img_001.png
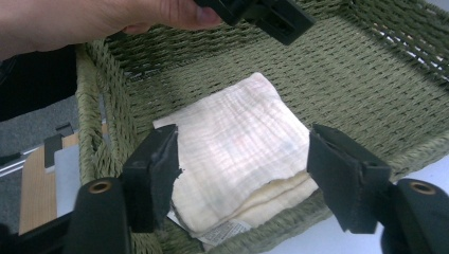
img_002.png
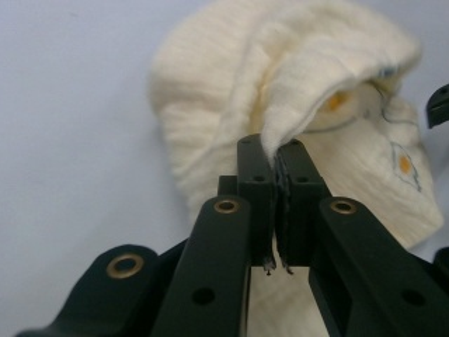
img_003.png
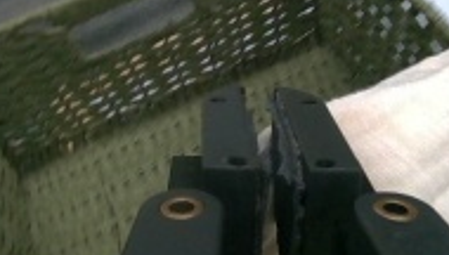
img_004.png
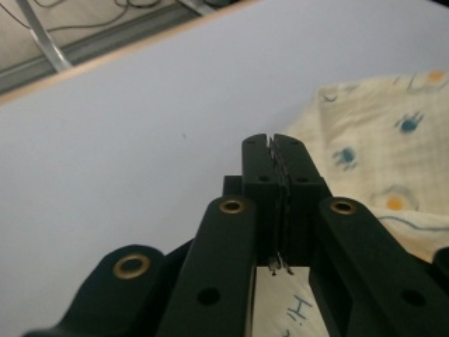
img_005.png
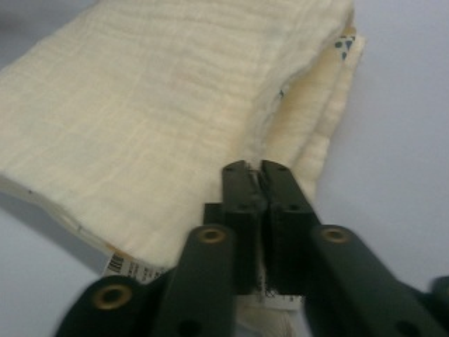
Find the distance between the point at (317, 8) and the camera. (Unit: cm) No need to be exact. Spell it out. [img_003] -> Thirty-seven centimetres
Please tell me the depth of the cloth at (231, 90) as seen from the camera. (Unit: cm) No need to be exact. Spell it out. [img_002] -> Fifteen centimetres
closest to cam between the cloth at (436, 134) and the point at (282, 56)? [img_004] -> The cloth at (436, 134)
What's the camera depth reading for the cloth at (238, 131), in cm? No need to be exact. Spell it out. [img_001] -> Twenty-four centimetres
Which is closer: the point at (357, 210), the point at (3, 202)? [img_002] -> The point at (357, 210)
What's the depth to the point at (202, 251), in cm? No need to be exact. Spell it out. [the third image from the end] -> Seven centimetres
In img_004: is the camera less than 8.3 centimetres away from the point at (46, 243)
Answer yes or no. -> No
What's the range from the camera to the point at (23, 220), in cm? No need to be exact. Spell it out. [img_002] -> Fifteen centimetres
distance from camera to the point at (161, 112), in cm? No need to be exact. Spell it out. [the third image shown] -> Thirty-nine centimetres
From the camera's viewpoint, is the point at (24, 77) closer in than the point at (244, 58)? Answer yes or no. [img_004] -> No
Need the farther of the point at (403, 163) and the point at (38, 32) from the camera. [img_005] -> The point at (38, 32)
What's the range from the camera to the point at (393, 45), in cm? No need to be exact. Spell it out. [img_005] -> Seventeen centimetres
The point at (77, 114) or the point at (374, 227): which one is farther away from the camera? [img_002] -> The point at (77, 114)
